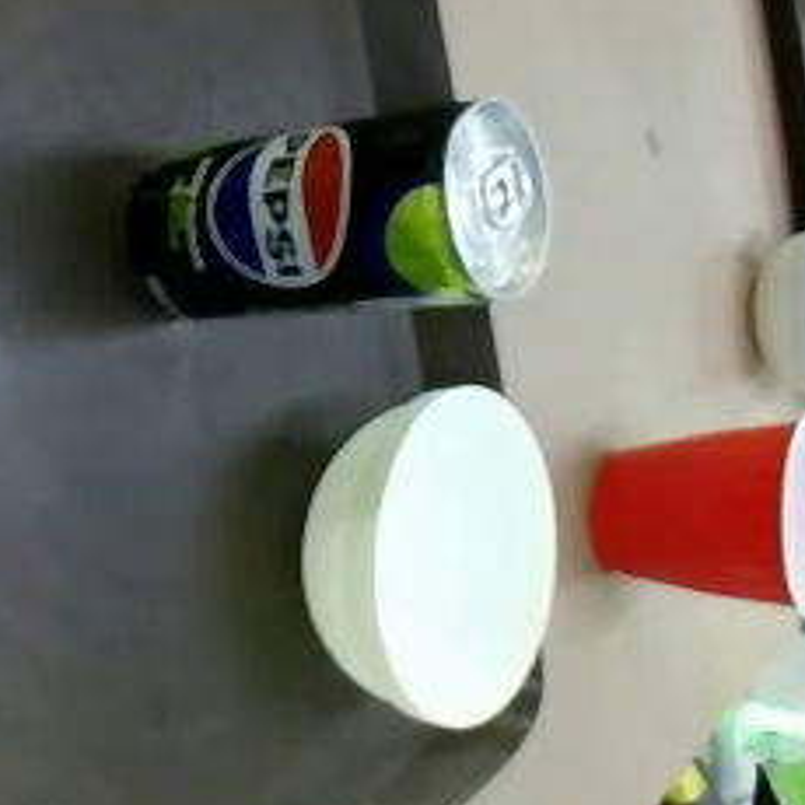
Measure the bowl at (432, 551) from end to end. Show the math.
True size ≈ 10.6 cm
Opposite edges: (430, 393), (430, 726)
Size in pixels = 726 − 393 = 333 px
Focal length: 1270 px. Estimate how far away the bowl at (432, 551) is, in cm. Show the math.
Depth = focal length × true size ÷ size in pixels = 1270 × 10.6 ÷ 333 = 40.4 cm
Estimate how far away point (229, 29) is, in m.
0.41
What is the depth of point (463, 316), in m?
0.49
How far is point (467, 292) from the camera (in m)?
0.31
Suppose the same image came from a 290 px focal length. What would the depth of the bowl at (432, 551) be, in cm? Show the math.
Depth = focal length × true size ÷ size in pixels = 290 × 10.6 ÷ 333 = 9.2 cm
